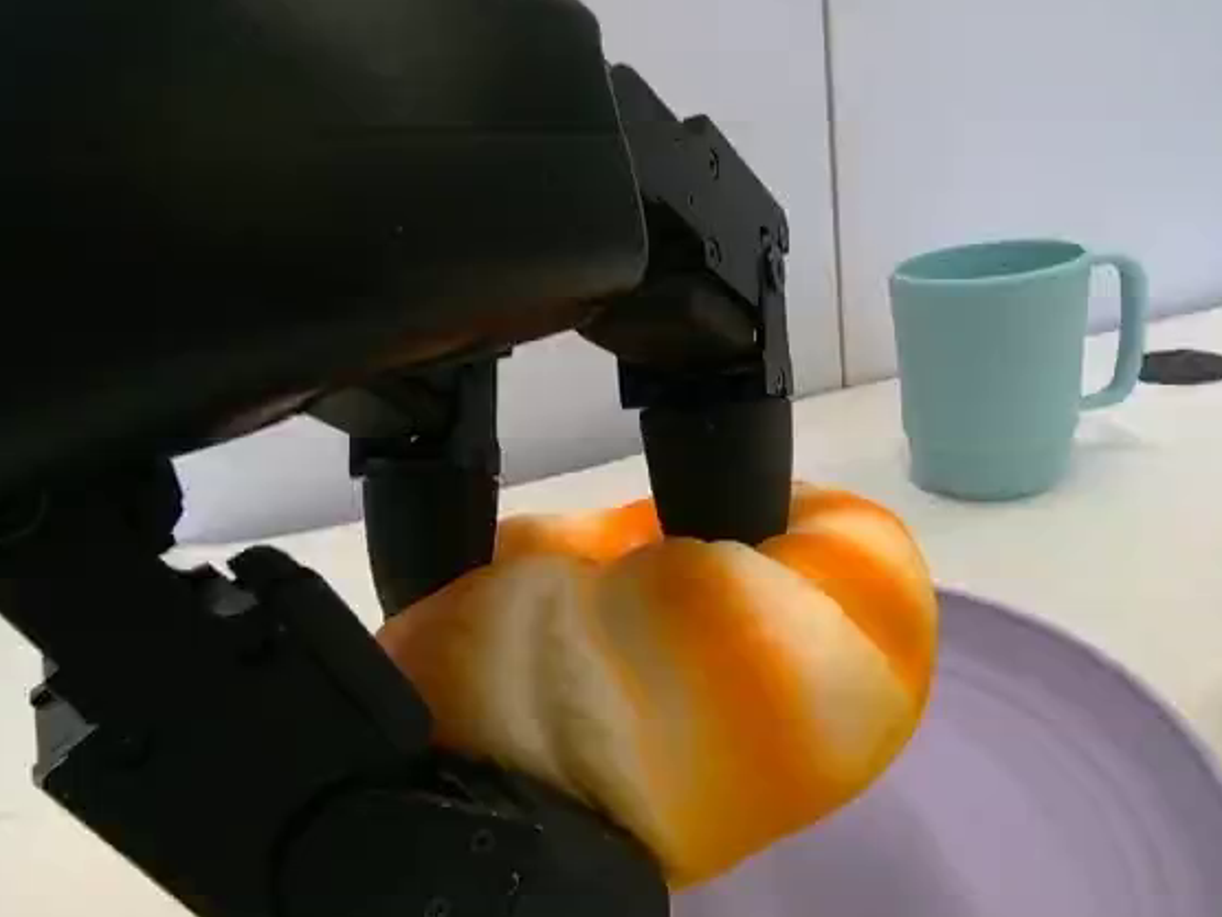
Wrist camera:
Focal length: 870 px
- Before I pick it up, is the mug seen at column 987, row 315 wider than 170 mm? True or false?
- False
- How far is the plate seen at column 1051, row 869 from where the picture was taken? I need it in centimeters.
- 20.2 cm
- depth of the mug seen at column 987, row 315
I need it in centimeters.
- 32.6 cm
